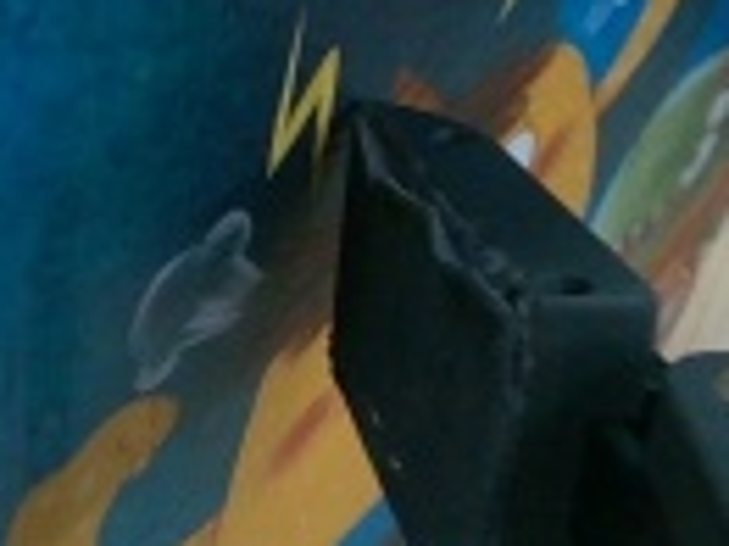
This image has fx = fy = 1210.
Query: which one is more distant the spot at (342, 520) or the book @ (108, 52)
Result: The spot at (342, 520).
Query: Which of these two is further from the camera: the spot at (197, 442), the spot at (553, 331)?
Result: The spot at (197, 442).
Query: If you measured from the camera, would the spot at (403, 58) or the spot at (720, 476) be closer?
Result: The spot at (720, 476).
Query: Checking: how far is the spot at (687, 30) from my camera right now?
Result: 7.5 inches.
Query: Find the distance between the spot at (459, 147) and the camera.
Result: 4.0 inches.
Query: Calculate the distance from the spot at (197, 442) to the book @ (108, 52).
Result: 1.9 inches.
